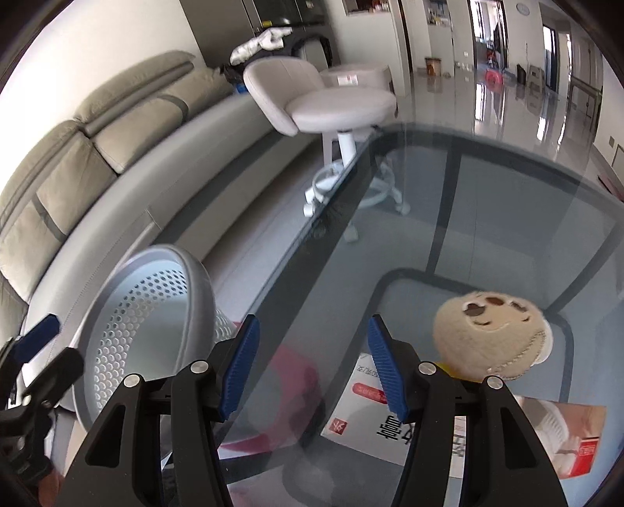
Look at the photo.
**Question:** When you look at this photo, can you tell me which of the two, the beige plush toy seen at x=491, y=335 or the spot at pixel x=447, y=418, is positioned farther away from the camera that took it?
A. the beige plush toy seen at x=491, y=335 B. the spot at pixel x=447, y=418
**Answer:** A. the beige plush toy seen at x=491, y=335

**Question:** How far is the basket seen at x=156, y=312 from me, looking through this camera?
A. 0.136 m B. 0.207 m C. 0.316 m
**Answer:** C. 0.316 m

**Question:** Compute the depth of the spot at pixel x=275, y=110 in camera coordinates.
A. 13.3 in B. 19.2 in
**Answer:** B. 19.2 in

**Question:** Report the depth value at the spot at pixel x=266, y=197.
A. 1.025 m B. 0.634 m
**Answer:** A. 1.025 m

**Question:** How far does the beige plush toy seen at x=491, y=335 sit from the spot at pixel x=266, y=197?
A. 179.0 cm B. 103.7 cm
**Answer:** B. 103.7 cm

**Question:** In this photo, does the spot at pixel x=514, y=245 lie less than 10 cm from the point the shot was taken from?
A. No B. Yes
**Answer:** A. No

